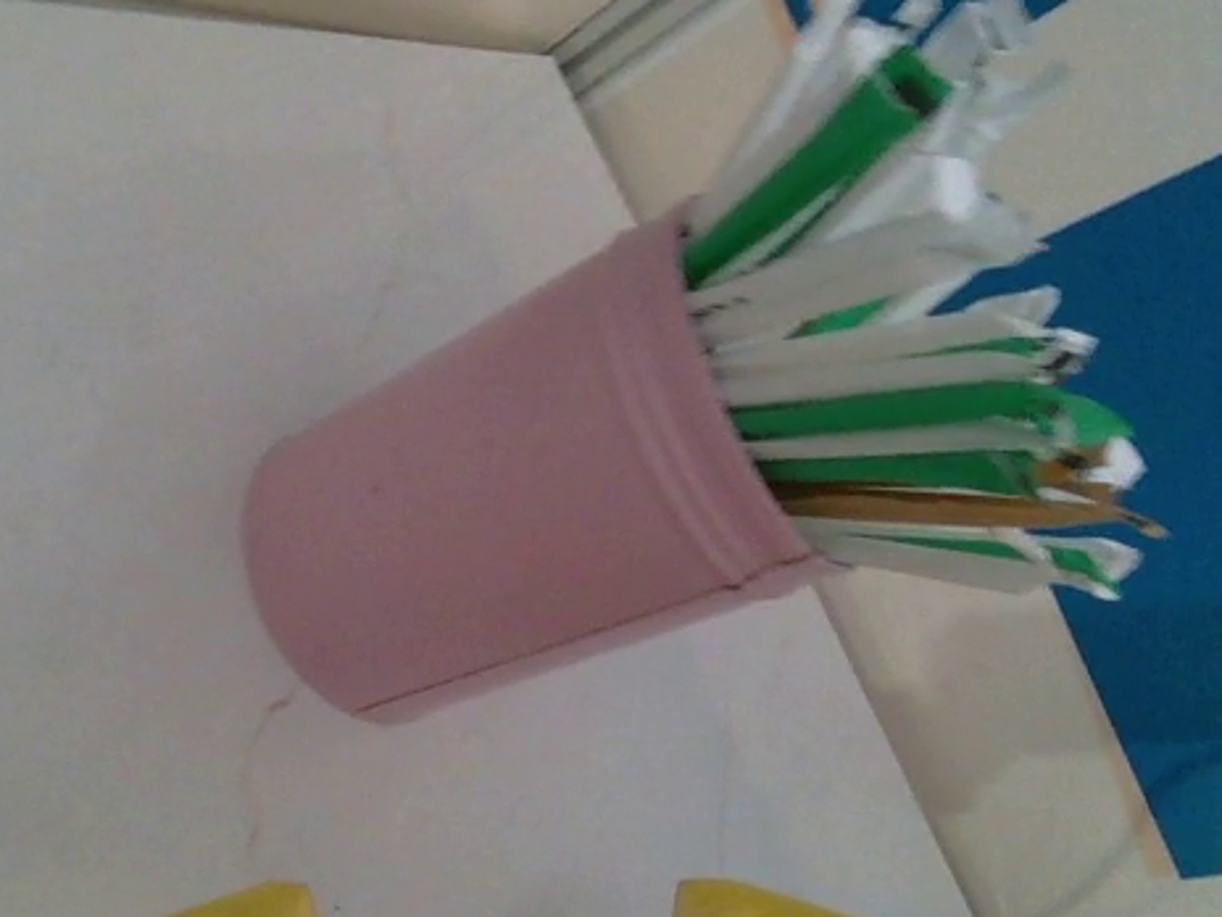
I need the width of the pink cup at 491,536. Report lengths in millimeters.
90
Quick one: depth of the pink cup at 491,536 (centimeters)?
26
